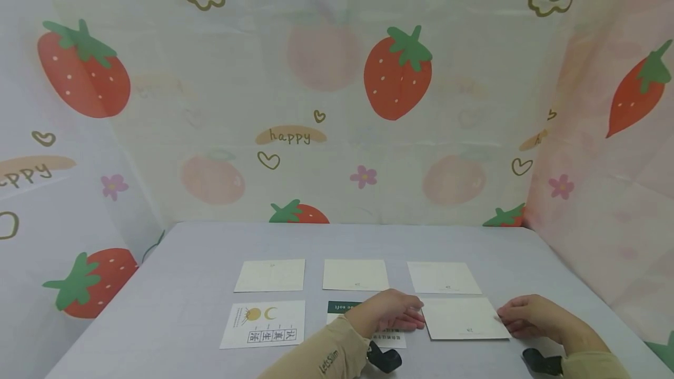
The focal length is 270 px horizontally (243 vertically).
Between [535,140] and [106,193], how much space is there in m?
1.009

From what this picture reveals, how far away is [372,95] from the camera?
576 millimetres

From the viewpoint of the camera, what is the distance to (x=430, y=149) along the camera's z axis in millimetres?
650

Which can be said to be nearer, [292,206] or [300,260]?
[300,260]

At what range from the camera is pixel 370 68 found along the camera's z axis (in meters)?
0.547

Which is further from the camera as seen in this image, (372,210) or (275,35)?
(372,210)

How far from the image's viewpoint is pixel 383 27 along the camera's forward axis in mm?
506

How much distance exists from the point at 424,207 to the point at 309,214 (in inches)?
12.61

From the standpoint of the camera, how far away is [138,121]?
0.593 metres

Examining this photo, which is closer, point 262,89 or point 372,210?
point 262,89

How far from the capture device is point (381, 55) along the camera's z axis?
53.2 centimetres

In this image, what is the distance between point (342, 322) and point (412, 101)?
493 mm

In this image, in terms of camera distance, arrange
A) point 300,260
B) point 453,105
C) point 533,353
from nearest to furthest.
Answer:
1. point 533,353
2. point 453,105
3. point 300,260

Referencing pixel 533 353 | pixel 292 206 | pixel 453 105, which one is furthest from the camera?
pixel 292 206

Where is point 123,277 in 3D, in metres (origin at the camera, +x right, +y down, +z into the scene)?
(-0.512, 0.230, 0.638)

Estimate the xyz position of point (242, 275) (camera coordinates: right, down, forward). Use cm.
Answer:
(-22.1, 21.6, 60.8)

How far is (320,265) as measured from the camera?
0.637 m

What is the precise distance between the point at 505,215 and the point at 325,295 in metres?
0.547

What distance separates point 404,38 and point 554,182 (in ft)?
1.832

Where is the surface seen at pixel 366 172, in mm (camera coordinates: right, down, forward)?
(66, -49, 694)

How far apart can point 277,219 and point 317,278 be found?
24.0 centimetres

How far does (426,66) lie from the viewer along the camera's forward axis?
0.544m

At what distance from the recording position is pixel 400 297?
0.473 metres
